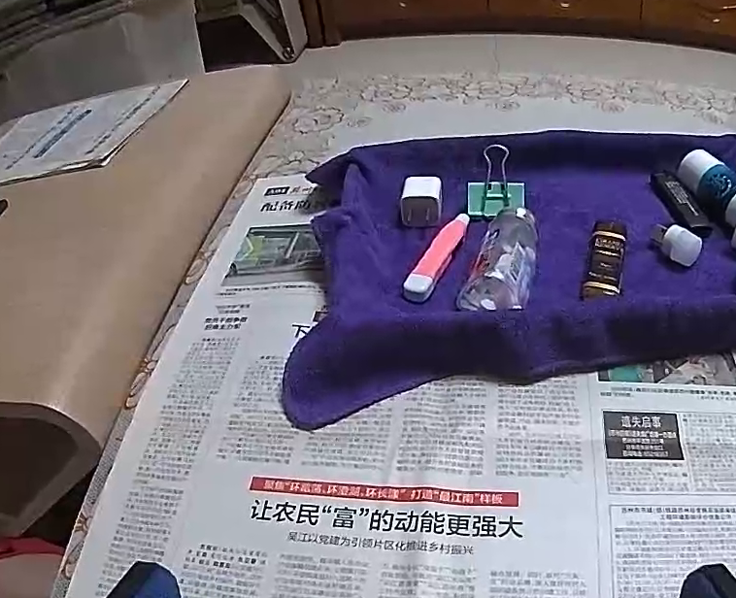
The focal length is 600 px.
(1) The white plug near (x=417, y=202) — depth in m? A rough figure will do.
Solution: Around 0.42 m.
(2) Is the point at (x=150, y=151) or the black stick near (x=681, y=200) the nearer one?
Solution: The black stick near (x=681, y=200).
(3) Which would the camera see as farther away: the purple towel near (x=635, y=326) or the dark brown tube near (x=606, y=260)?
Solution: The dark brown tube.
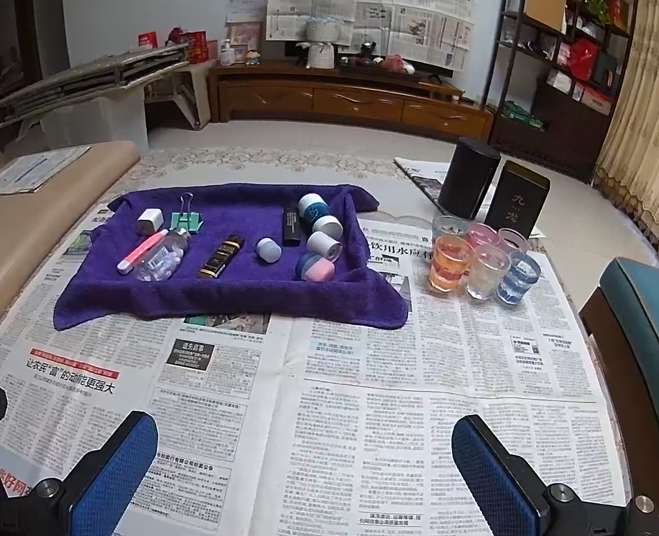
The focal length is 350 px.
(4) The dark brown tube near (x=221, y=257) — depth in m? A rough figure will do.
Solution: Around 0.39 m.
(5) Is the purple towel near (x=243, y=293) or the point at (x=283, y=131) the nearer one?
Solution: The purple towel near (x=243, y=293).
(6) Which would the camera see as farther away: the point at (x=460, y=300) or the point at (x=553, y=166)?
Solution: The point at (x=553, y=166).
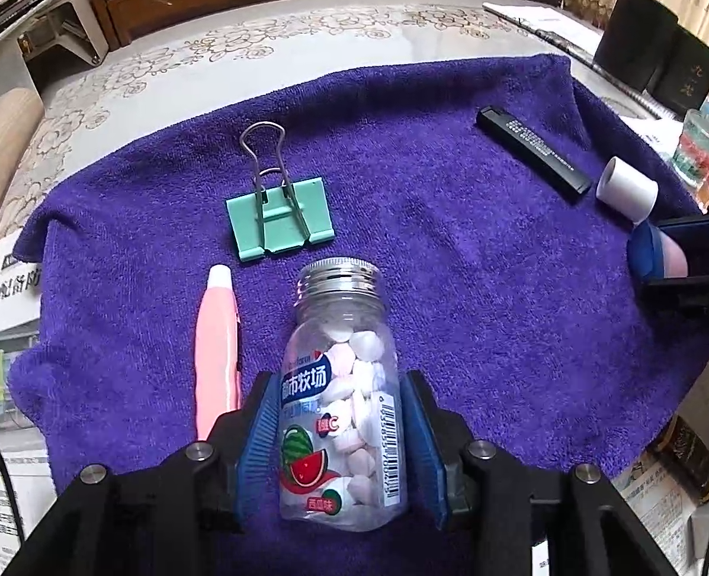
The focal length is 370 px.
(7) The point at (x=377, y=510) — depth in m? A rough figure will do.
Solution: Around 0.08 m.
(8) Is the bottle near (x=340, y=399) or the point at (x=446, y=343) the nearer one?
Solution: The bottle near (x=340, y=399).
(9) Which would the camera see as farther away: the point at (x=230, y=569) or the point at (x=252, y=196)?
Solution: The point at (x=252, y=196).
